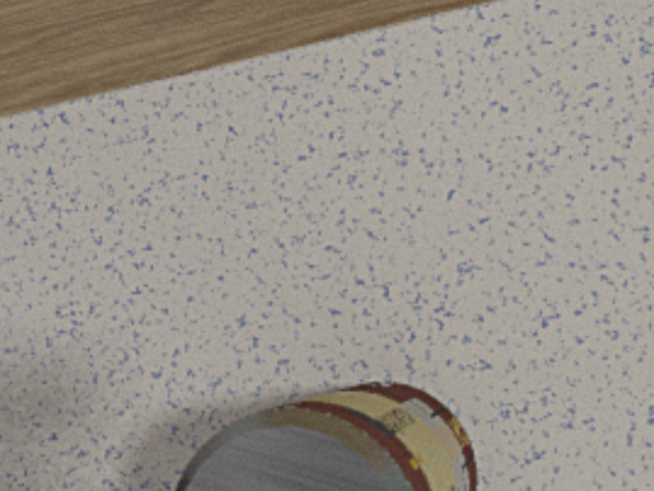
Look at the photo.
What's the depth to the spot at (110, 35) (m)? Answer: Approximately 1.132 m.
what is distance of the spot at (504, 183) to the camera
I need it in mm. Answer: The spot at (504, 183) sits about 333 mm away.
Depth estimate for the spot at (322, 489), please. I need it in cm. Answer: Maybe 21.7 cm.
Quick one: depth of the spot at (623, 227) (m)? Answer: Approximately 0.321 m.
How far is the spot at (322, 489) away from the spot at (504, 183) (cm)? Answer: 15.5 cm
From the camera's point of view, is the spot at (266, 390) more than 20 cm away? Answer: yes
